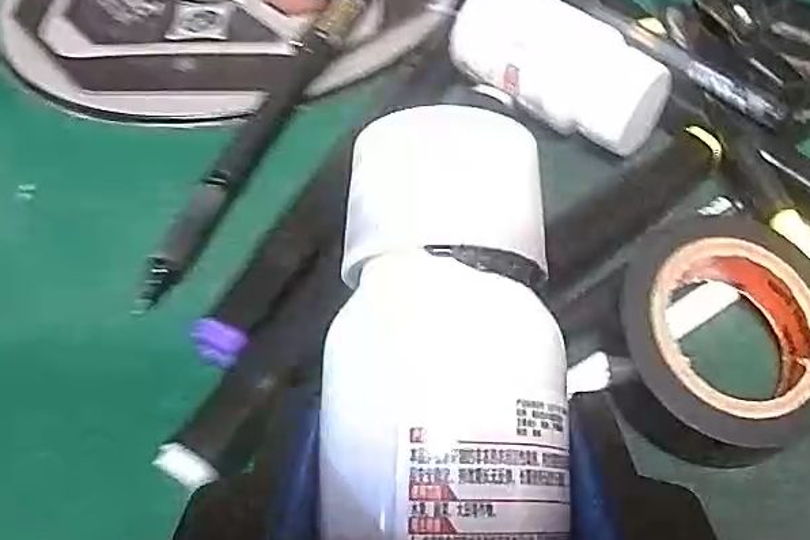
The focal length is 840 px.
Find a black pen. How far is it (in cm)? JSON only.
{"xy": [204, 210], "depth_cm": 22.2}
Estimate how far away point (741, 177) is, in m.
0.23
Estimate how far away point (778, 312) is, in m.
0.20
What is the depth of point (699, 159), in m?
0.24
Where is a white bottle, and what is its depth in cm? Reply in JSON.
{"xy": [446, 437], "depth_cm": 10.3}
